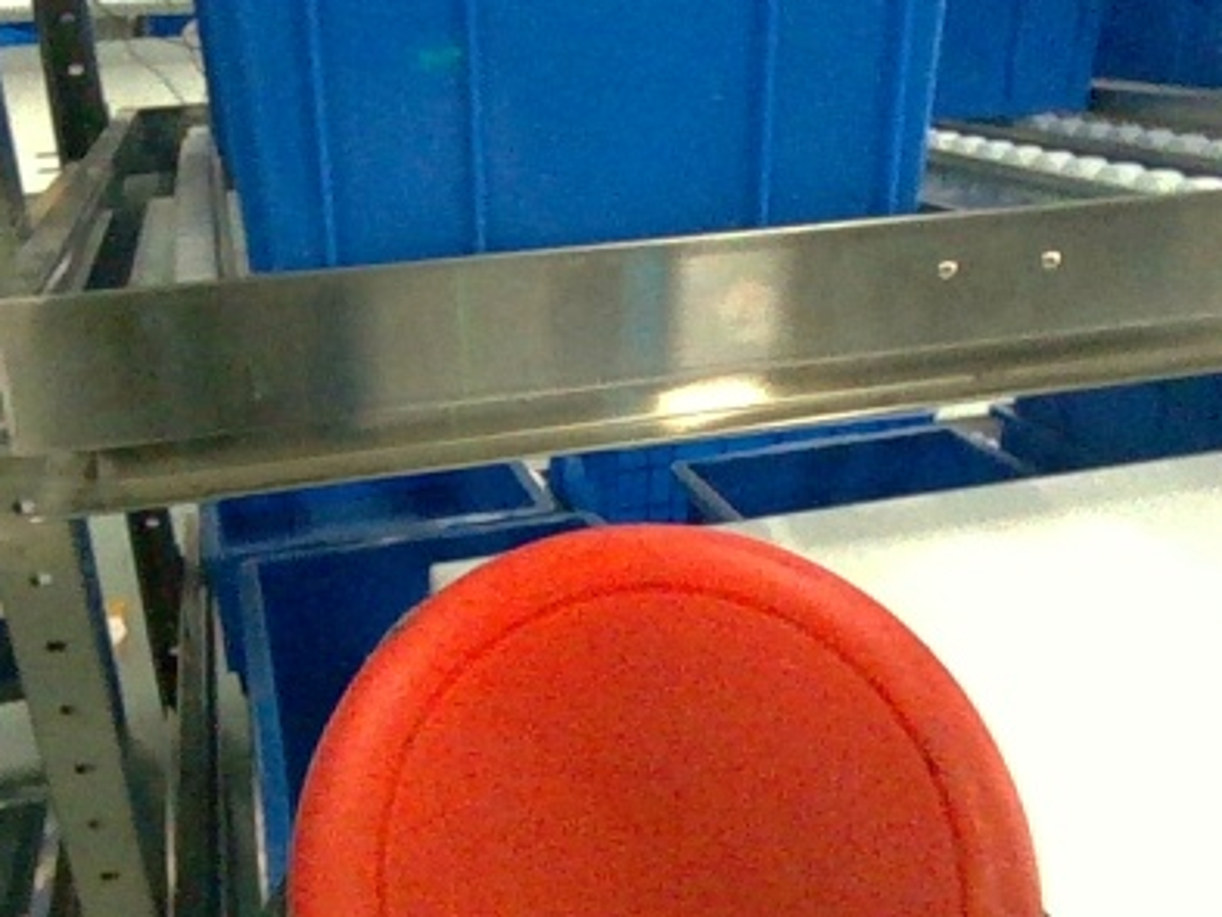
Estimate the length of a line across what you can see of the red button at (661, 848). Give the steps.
Actual size ~ 3.9 cm
Endpoints: (293, 848), (1033, 848)
Apparent size = 1033 - 293 = 740 px
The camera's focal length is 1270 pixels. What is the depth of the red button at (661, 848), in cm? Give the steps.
Distance = focal length * actual size / apparent size = 1270 * 3.9 / 740 = 6.7 cm
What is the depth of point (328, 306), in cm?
53.4
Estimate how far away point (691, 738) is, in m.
0.066
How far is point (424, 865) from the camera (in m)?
0.065
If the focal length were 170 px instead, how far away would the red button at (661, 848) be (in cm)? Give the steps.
Distance = focal length * actual size / apparent size = 170 * 3.9 / 740 = 0.9 cm
